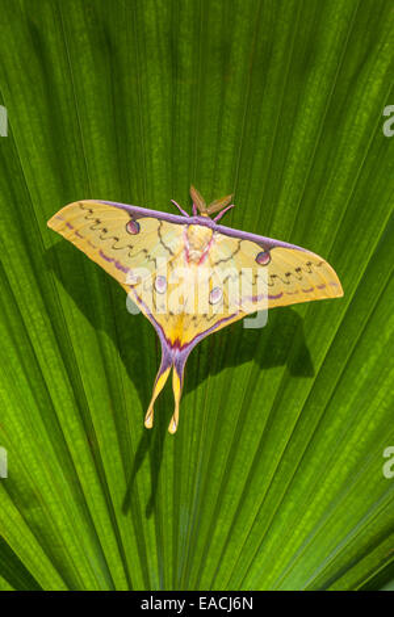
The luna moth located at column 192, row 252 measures 98 mm across.
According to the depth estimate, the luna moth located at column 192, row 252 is 235 mm from the camera.
